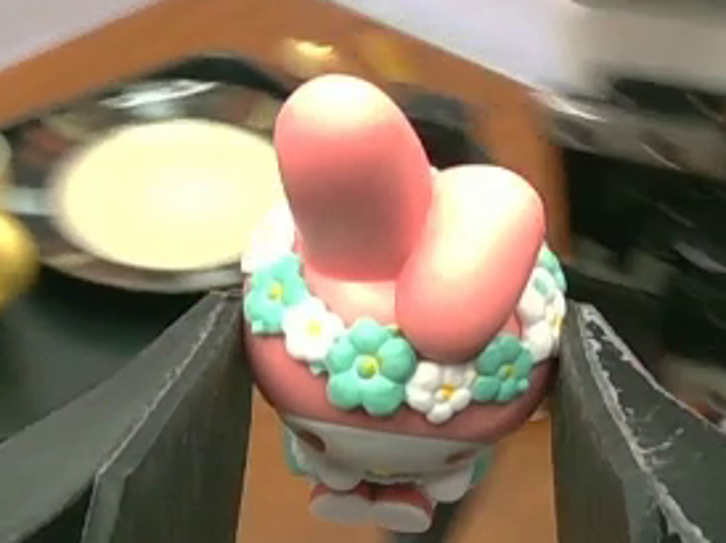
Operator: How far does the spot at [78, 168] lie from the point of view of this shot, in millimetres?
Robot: 688 mm
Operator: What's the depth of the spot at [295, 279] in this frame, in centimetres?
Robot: 12.9 cm
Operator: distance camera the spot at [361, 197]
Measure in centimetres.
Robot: 11.7 cm
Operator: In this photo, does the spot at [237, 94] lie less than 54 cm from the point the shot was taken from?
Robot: no
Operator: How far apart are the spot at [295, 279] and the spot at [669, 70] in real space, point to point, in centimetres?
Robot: 11.3 cm
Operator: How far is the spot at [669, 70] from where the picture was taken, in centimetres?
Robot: 20.6 cm
